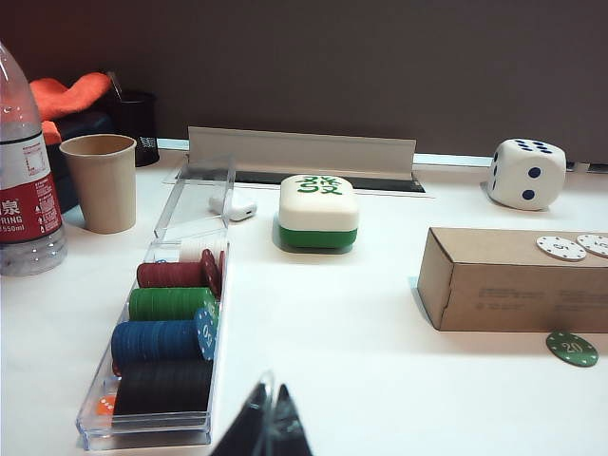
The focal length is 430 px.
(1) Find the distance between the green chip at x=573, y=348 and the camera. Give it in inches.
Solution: 14.0 inches
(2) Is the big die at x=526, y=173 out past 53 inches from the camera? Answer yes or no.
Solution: no
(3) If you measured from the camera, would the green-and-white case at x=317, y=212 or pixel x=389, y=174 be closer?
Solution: the green-and-white case at x=317, y=212
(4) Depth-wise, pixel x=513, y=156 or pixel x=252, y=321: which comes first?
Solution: pixel x=252, y=321
